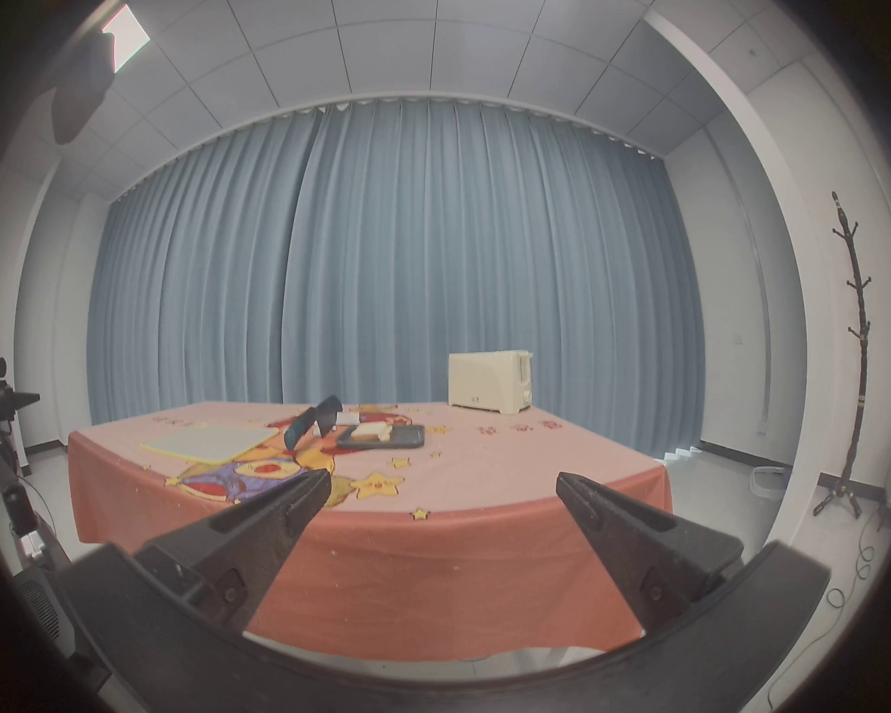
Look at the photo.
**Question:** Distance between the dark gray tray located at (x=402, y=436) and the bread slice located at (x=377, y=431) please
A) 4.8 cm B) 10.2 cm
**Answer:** A)

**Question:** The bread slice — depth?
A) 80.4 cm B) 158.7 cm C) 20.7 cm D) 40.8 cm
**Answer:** D)

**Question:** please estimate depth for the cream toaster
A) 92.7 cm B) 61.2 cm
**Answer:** B)

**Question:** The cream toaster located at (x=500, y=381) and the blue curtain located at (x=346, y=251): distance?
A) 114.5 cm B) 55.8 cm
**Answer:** A)

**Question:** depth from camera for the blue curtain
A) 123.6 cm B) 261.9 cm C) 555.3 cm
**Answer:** A)

